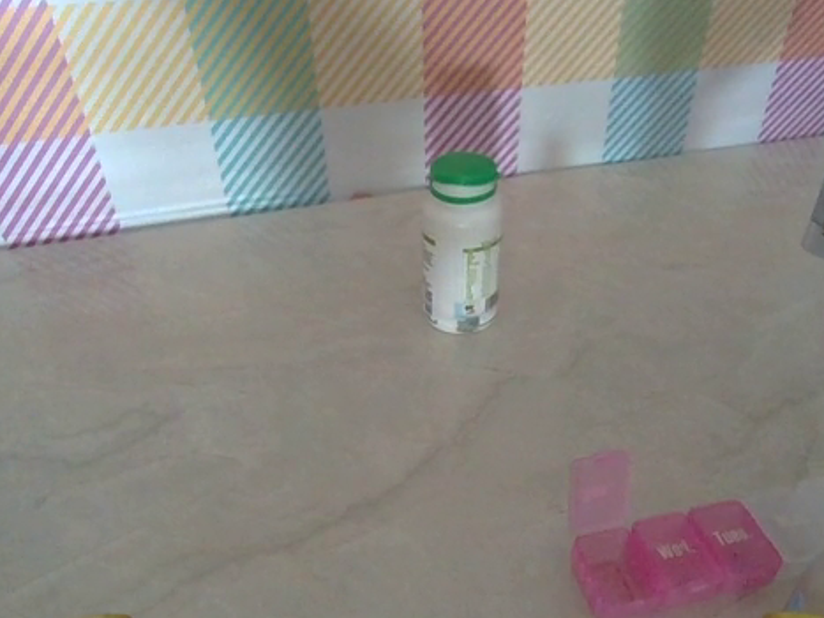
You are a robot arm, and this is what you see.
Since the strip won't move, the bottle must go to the right in the image to meet it.
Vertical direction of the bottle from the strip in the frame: up
